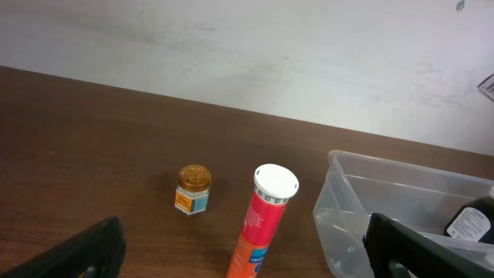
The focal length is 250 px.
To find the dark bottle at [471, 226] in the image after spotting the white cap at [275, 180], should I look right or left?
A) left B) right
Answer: B
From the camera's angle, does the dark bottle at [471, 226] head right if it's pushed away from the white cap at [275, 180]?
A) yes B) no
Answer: A
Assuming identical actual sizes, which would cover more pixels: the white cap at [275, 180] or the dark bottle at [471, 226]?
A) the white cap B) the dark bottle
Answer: A
